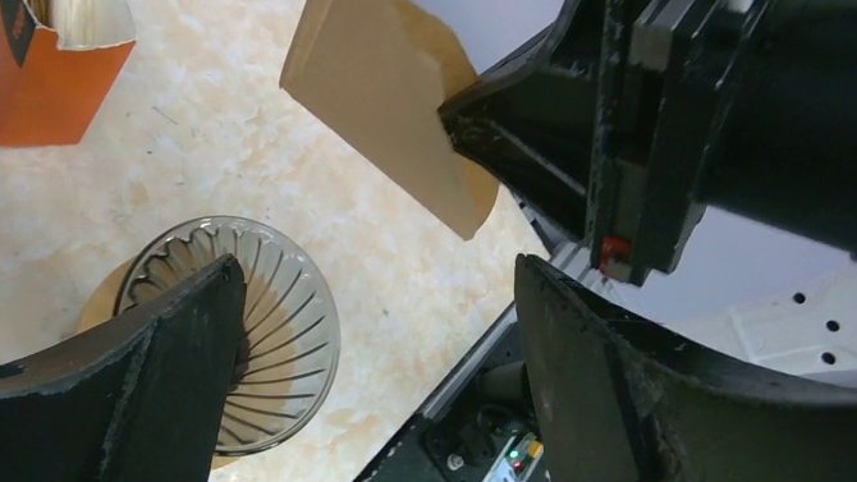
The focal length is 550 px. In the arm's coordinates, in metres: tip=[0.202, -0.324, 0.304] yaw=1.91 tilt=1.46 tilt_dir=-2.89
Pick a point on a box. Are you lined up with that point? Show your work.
Box: pixel (44, 82)
Going straight down, the gripper lands at: (115, 425)
Error right in the picture ≈ -0.101 m
Error up in the picture ≈ 0.166 m
Picture right, in the arm's axes = (cos(yaw), sin(yaw)) = (cos(1.91), sin(1.91)) = (-0.333, 0.943)
Picture up, in the arm's axes = (-sin(yaw), cos(yaw)) = (-0.943, -0.333)
Move = error right × picture right + error up × picture up = -0.101 × (-0.333, 0.943) + 0.166 × (-0.943, -0.333) = (-0.123, -0.151) m
Target = tip + move = (0.202, -0.324) + (-0.123, -0.151) = (0.079, -0.475) m
Distance to move = √((-0.123)² + (-0.151)²) = 0.195 m
Lined up (within 0.02 m)? 0.195 ≥ 0.02, so no
